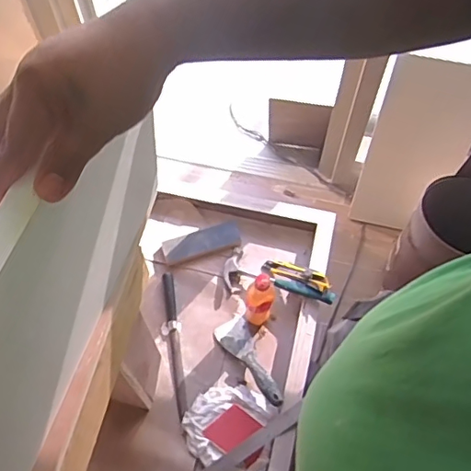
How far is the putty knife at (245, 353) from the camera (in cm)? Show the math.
Edges: (225, 322), (279, 406)
Physical span across the view ≈ 20.1 cm
Apparent span = √((279 − 225)² + (406 − 322)²) = 100 px
Focal length ≈ 530 px
Distance from the camera = focal length × physical span ÷ apparent span = 530 × 20.1 ÷ 100 = 106.5 cm
